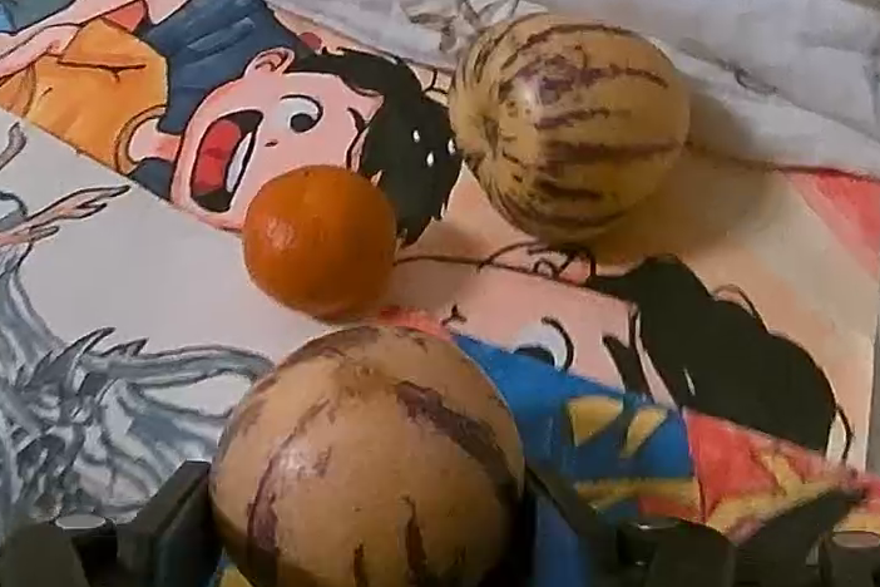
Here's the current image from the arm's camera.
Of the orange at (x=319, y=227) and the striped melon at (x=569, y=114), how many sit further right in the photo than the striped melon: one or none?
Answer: none
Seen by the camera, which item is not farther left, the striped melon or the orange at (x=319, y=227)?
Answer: the striped melon
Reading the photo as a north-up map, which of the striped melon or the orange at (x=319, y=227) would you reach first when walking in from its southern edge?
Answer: the orange
